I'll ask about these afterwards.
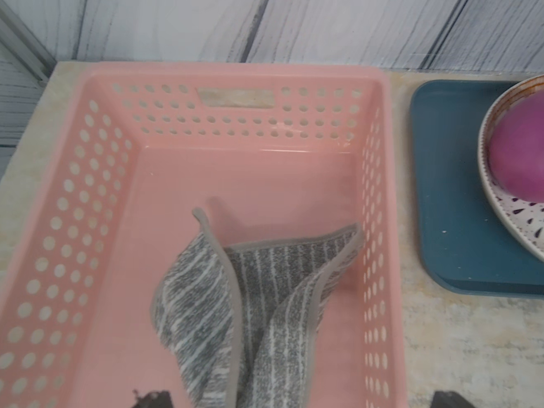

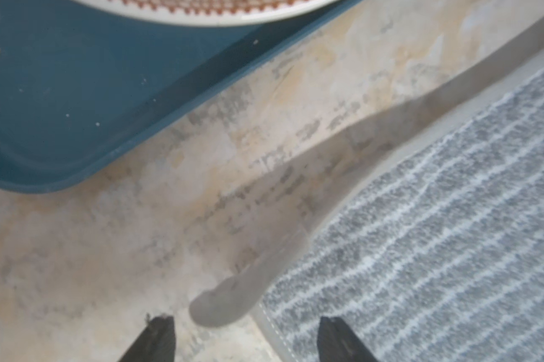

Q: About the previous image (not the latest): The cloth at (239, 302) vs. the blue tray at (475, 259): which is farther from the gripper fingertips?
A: blue tray
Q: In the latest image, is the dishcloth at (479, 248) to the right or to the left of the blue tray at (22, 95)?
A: right
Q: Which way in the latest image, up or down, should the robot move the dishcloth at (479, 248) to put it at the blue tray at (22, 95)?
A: up
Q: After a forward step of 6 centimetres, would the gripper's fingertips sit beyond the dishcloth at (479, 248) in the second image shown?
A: Yep
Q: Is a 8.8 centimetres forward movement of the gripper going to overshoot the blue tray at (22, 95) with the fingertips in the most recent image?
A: Yep
